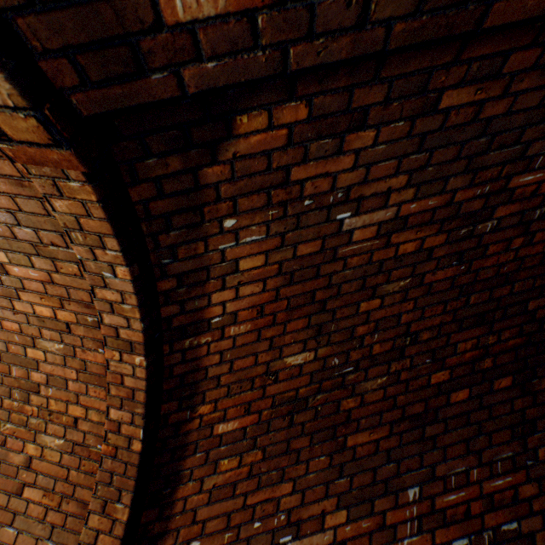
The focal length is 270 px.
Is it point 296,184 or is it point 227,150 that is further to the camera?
point 296,184

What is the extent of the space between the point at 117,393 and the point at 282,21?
200 centimetres

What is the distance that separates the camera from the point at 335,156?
1320 mm

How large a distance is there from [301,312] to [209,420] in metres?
1.00

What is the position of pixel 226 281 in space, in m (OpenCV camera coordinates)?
(-0.28, 0.05, 1.64)

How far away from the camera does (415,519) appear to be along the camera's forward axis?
1.82 meters

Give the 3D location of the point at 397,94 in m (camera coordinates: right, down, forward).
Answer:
(0.54, -0.77, 1.18)

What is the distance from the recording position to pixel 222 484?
190 cm

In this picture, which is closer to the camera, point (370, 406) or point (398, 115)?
point (398, 115)

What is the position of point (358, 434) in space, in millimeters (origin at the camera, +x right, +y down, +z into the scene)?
(618, 1171, 1968)

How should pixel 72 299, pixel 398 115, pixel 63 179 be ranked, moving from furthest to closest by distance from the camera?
pixel 72 299
pixel 398 115
pixel 63 179

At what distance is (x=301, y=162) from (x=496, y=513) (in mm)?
2583

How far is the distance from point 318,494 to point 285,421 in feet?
1.69

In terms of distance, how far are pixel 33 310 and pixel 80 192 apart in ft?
3.85

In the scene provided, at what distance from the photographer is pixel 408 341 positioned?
1.98 m

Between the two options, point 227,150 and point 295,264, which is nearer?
point 227,150

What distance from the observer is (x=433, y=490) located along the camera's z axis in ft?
6.15

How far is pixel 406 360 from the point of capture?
200 centimetres

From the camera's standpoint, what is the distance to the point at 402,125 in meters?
1.29

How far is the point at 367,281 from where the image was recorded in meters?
1.81

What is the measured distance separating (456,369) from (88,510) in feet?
9.18

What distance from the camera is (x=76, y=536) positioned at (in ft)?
6.07

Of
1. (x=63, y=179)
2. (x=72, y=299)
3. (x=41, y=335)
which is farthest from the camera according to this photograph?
(x=41, y=335)
